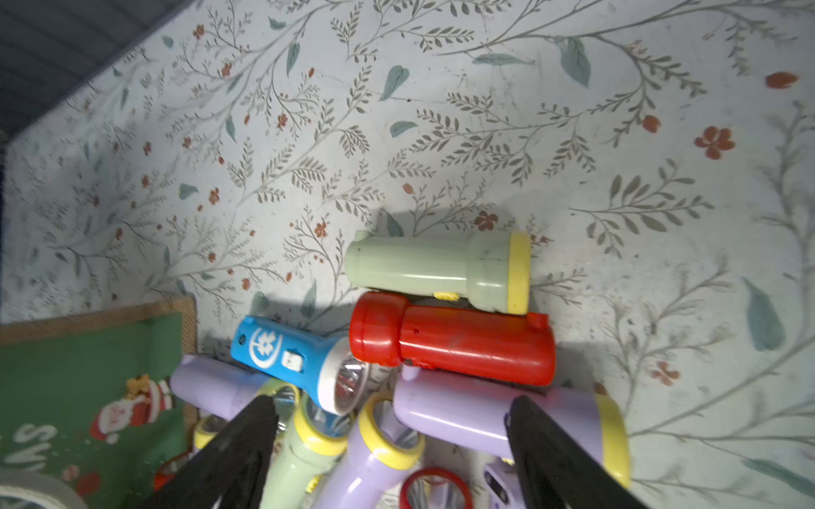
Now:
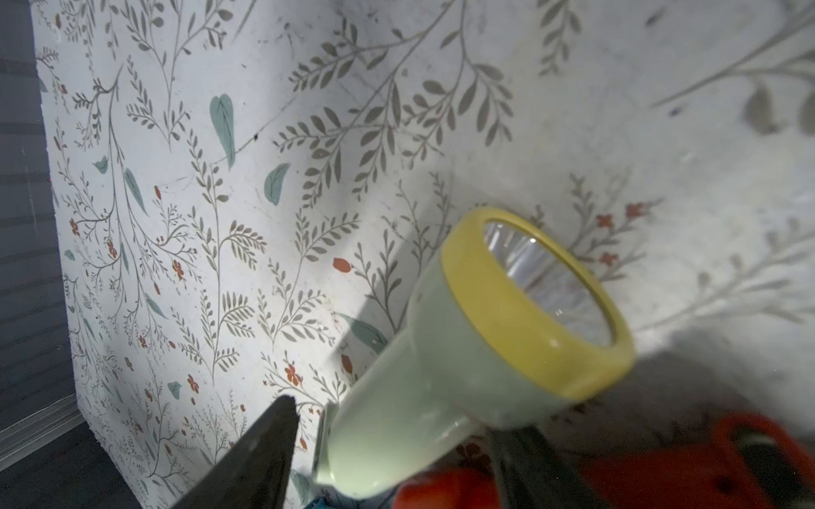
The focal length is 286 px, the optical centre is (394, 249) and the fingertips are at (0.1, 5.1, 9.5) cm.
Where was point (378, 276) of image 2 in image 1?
[424, 205]
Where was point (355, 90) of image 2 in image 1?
[474, 123]
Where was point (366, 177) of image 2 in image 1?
[453, 159]
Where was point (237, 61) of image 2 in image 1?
[427, 64]
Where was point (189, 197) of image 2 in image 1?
[334, 92]
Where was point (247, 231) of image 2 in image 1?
[361, 136]
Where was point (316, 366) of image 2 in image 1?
[343, 232]
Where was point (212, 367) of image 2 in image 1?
[249, 194]
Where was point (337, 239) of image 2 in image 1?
[415, 175]
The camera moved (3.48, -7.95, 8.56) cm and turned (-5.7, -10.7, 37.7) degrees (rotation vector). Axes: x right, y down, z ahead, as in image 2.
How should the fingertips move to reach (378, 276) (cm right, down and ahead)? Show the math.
Match in image 1: (424, 205)
Lens distortion: small
Corrected for the turn = (424, 205) rotated by (5.7, 10.7, -37.7) degrees = (432, 148)
Shift in y = 148 - 276 = -128 px
Pixels from centre = 148 - 249 = -101 px
Depth = (focal length × move down - pixels from centre × move ahead) / shift = (286 × (-7.95) - (-101) × 8.56) / (-128) = (-2273.7 - (-864.56)) / (-128) = -1409.14 / (-128) = 11.0 cm
Right of the camera = (x - centre x) × depth / focal length = (378 - 394) × 11.0 / 286 = -0.6 cm
Down from the camera = (y - centre y) × depth / focal length = (276 - 249) × 11.0 / 286 = 1.0 cm
Offset = (right, down, depth) - fingertips = (-0.6, 1.0, 11.0) - (0.1, 5.1, 9.5) = (-0.7, -4.1, 1.5) cm
Between the fingers? no
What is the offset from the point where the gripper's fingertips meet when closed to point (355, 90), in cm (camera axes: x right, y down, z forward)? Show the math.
Match in image 1: (474, 123)
Lens distortion: small, but non-square pixels can throw off triangulation
Depth ≈ 9.9 cm
Right of the camera ≈ -1.4 cm
Down from the camera ≈ -5.1 cm
Offset = (right, down, depth) - fingertips = (-1.4, -5.1, 9.9) - (0.1, 5.1, 9.5) = (-1.5, -10.2, 0.4) cm
Between the fingers? no
